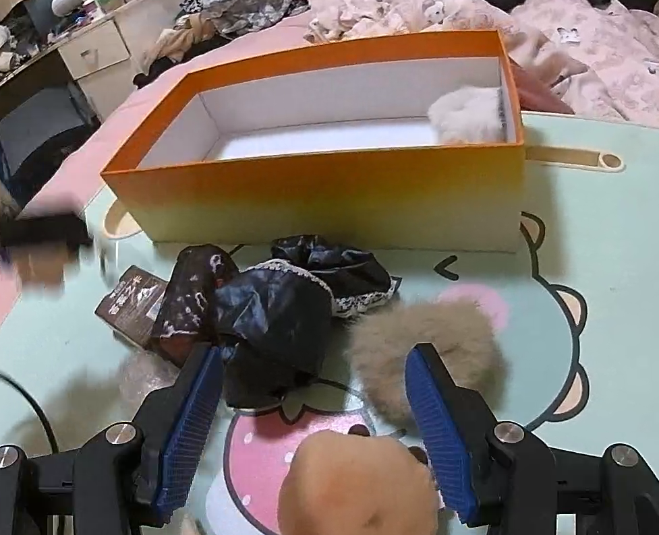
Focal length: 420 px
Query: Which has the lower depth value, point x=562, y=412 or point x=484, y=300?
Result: Point x=562, y=412.
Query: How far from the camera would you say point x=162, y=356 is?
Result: ~0.178 meters.
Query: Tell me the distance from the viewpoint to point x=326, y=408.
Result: ~0.163 meters.
